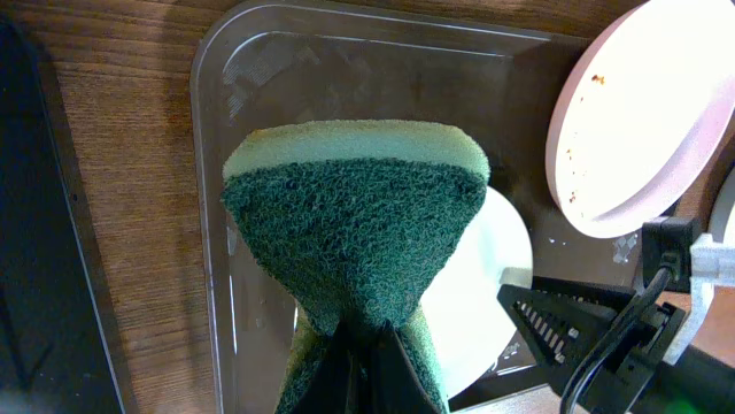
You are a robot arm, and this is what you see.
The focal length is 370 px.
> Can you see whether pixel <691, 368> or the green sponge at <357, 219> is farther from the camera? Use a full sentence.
Measured from the camera, the farther of pixel <691, 368> and the green sponge at <357, 219> is pixel <691, 368>.
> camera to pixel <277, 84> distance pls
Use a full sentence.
The camera is separated from pixel <277, 84> by 21.0 cm.
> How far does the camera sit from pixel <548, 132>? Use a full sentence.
Pixel <548, 132> is at a depth of 27.3 cm.
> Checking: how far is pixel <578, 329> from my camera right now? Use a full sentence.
Seen from the camera, pixel <578, 329> lies at a depth of 23.8 cm.
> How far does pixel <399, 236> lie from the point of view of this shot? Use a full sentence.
In this image, the depth of pixel <399, 236> is roughly 7.5 cm.
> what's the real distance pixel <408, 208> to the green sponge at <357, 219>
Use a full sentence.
From pixel <408, 208> to the green sponge at <357, 219> it is 1.0 cm.
